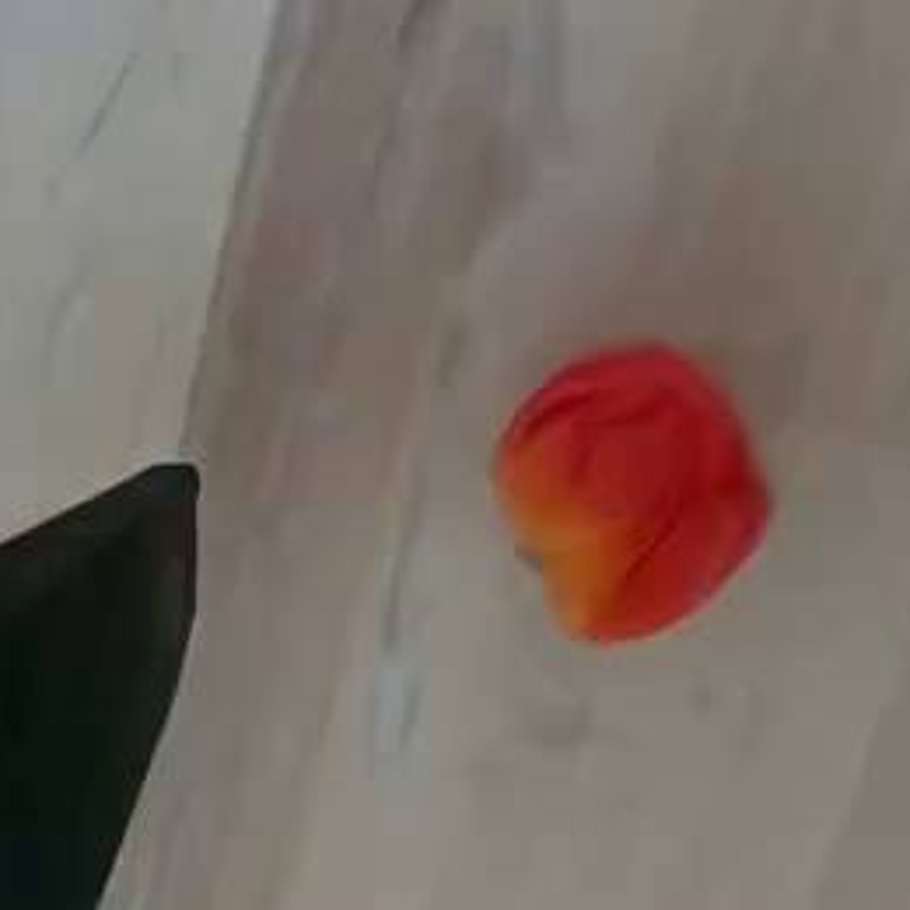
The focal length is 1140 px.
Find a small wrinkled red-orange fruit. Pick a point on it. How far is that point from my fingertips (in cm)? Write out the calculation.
Where the fingertips would meet: pixel (600, 501), depth ≈ 11.0 cm
Small wrinkled red-orange fruit: pixel (631, 484), depth ≈ 11.2 cm
Forward = object depth − fingertip depth = 11.2 − 11.0 = 0.2 cm
Right of the fingertips ≈ 0.3 cm
Down from the fingertips ≈ -0.1 cm
Straight-line distance = √(forward² + right² + down²) = √(0.2² + 0.3² + (-0.1)²) = 0.4 cm
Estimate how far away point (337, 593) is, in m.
0.13
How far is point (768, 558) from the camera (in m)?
0.13
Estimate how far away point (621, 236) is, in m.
0.12
